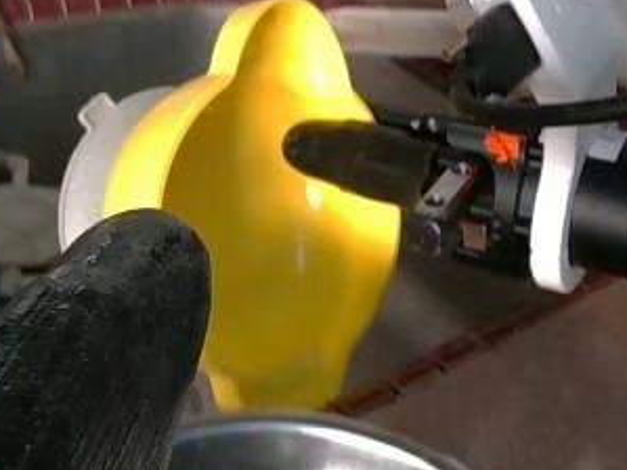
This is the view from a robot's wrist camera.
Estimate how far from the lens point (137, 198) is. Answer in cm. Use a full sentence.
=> The camera is separated from point (137, 198) by 24.8 centimetres.
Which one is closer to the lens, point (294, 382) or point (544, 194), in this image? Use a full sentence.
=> Measured from the camera, the closer of point (294, 382) and point (544, 194) is point (544, 194).
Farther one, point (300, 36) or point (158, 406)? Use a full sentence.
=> When point (300, 36) and point (158, 406) are compared by camera distance, the farther is point (300, 36).
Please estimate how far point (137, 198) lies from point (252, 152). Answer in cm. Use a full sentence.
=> Between point (137, 198) and point (252, 152), the distance is 7.8 centimetres.
